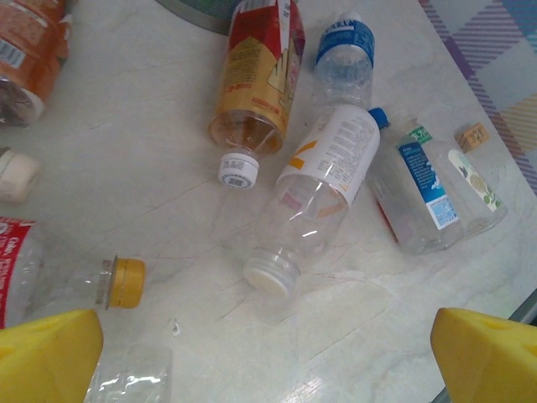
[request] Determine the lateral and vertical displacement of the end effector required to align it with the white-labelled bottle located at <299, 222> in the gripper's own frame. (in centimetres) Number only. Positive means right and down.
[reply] [2.7, 5.1]
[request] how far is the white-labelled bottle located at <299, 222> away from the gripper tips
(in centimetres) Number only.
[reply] 16.2
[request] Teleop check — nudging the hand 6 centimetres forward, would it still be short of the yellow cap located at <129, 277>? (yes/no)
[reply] Yes
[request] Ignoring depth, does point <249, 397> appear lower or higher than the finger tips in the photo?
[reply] Lower
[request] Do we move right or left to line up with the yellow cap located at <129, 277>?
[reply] left
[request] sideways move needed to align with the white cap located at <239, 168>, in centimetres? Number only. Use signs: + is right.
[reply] -1.9
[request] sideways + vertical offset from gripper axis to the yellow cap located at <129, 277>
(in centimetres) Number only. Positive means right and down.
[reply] [-7.9, 5.1]
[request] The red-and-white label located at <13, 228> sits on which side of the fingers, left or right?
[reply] left
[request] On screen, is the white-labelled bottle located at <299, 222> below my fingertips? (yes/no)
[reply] No
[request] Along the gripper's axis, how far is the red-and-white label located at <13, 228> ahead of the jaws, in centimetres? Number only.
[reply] 7.7
